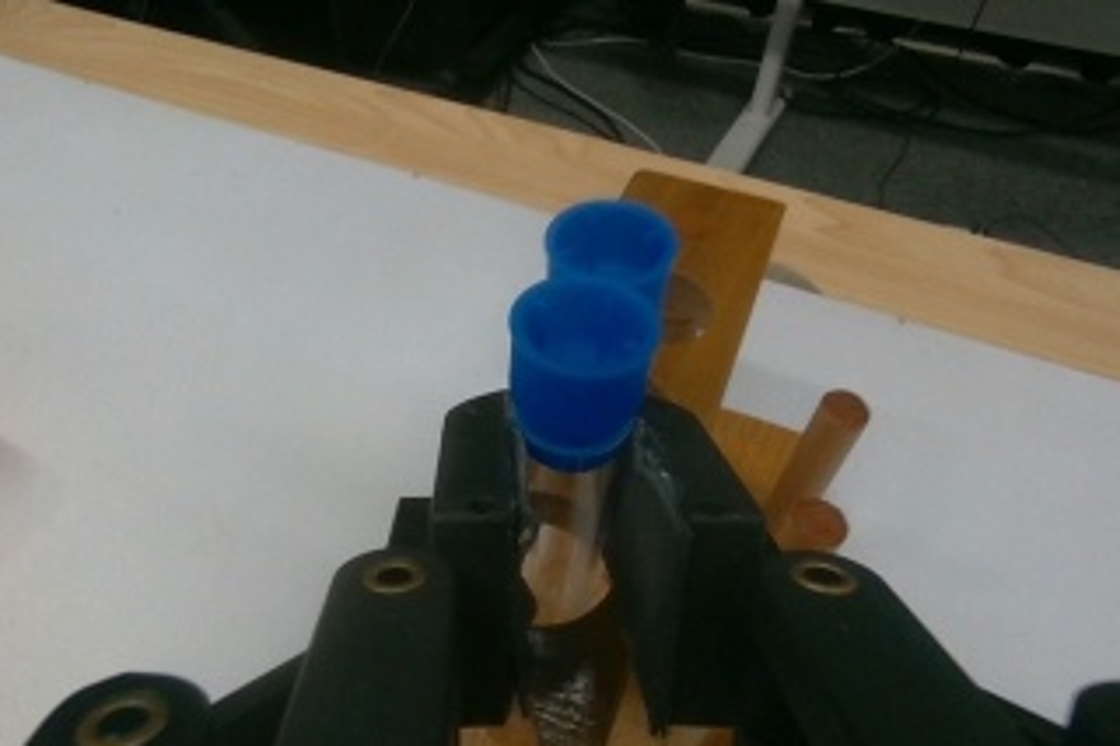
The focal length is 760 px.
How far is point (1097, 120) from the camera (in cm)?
154.2
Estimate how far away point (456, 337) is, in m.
0.264
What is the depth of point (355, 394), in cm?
24.8
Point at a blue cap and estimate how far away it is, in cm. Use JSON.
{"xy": [586, 323], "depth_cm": 7.4}
